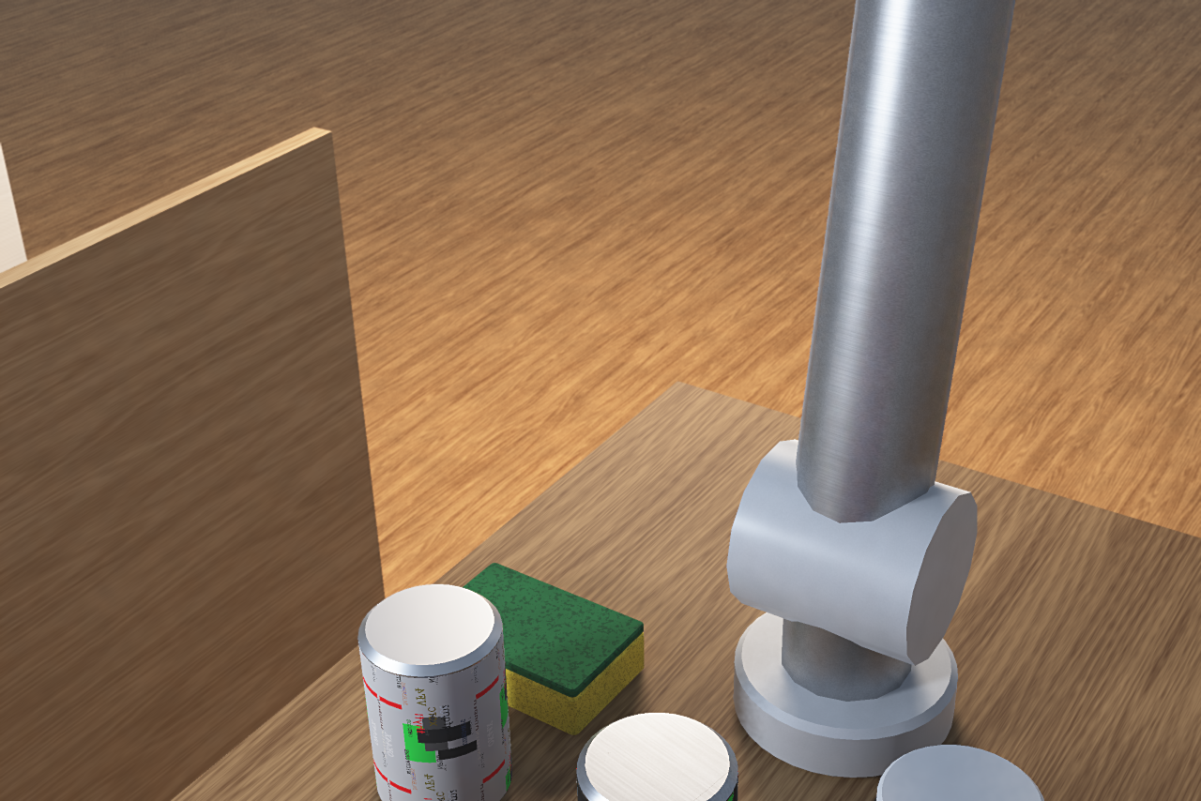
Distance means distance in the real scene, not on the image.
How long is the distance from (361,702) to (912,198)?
43.4 cm

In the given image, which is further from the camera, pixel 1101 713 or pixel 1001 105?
pixel 1001 105

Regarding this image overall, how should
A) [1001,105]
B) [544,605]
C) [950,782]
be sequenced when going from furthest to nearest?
1. [1001,105]
2. [544,605]
3. [950,782]

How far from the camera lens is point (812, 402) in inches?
32.56

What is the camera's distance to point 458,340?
9.844ft

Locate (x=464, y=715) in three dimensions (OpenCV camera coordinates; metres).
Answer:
(-0.069, 0.159, 0.814)

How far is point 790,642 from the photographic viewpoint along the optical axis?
0.887m

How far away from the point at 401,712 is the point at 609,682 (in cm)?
15.5

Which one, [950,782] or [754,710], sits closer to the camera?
[950,782]

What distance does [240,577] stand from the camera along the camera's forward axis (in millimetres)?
1417

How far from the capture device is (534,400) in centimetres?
280.4

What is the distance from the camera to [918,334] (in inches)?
31.02

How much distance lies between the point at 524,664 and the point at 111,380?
485 mm

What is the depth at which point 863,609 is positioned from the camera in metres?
0.823

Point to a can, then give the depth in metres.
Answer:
(436,696), 0.802 metres

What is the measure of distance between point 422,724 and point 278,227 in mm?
636

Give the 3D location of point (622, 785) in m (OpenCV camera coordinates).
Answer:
(0.010, 0.173, 0.722)

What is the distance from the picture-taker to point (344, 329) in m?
1.448
